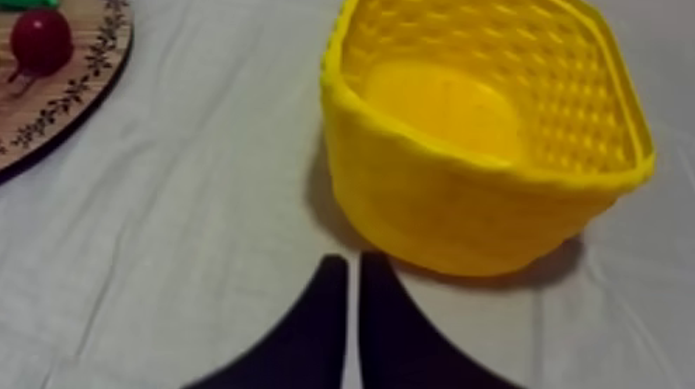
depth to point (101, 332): 25 centimetres.
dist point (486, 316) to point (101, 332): 21 centimetres.
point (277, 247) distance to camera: 30 centimetres.
